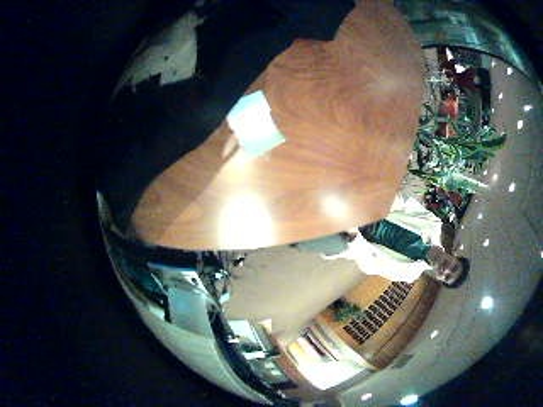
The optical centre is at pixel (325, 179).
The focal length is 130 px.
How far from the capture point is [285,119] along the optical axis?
11.1 centimetres

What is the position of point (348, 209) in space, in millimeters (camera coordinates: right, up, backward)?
(40, -53, -218)

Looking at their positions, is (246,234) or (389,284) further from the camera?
(389,284)

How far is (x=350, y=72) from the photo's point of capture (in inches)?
5.11

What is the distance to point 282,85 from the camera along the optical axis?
0.317 feet

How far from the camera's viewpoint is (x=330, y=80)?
0.120 meters

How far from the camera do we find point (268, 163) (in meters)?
0.116

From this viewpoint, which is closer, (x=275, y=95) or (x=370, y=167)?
(x=275, y=95)

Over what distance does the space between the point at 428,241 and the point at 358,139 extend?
0.761 metres

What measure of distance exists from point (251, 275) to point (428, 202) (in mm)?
6397

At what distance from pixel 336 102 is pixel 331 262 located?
7.175ft

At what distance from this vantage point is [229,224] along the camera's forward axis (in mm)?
108

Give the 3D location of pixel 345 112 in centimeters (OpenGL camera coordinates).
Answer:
(2.5, 8.4, -14.8)

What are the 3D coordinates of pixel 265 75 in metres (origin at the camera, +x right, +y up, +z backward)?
(-0.052, 0.091, -0.084)

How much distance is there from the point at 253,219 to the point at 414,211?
0.821 metres

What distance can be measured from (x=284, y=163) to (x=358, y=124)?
0.116 metres

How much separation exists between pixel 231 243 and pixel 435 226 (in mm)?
867

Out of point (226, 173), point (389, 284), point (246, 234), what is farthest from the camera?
point (389, 284)

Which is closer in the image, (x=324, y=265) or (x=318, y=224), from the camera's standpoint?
(x=318, y=224)

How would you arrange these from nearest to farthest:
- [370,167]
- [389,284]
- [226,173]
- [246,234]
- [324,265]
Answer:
1. [226,173]
2. [246,234]
3. [370,167]
4. [324,265]
5. [389,284]

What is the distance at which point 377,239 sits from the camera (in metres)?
0.659

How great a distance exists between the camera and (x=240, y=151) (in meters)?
0.097

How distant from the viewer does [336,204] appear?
7.63 inches
